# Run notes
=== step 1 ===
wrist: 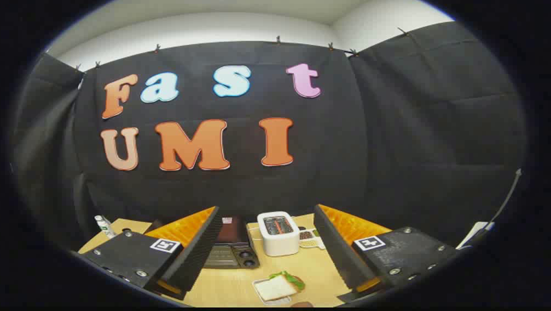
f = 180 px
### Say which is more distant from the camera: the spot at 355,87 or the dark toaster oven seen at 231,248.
spot at 355,87

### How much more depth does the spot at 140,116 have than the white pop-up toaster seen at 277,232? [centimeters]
15.6

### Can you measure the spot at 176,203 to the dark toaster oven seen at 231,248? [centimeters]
52.4

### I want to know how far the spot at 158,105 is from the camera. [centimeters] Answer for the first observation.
79.1

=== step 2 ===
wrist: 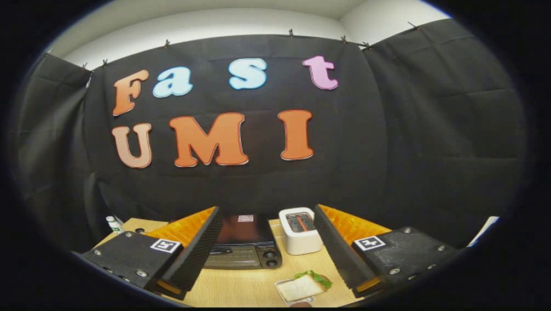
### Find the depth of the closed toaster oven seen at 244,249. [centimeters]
49.7

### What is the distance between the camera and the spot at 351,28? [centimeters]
130.0

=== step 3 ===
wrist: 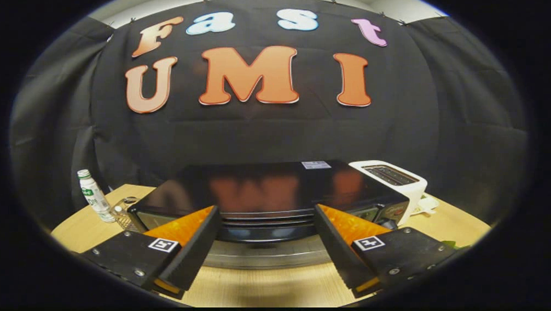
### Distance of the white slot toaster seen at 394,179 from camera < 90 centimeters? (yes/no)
Yes.

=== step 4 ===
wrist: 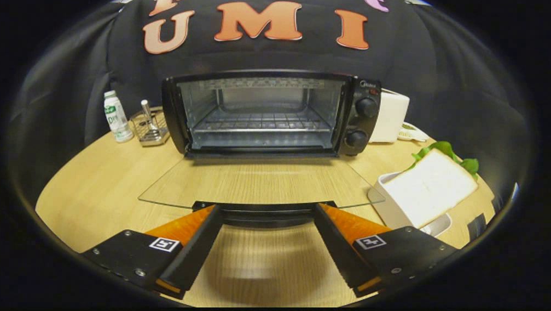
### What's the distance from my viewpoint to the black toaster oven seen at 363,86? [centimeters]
24.6

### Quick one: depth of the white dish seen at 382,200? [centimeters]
20.7

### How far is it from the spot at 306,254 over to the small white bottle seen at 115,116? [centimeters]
59.3

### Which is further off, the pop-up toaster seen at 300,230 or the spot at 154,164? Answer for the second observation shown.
spot at 154,164

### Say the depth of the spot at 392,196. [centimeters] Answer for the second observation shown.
97.2

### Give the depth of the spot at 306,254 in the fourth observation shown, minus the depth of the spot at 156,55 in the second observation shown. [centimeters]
-58.0

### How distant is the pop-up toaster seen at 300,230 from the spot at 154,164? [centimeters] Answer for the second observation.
81.4

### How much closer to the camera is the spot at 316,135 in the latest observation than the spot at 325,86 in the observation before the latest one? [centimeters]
31.5

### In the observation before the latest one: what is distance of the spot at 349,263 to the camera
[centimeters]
7.4

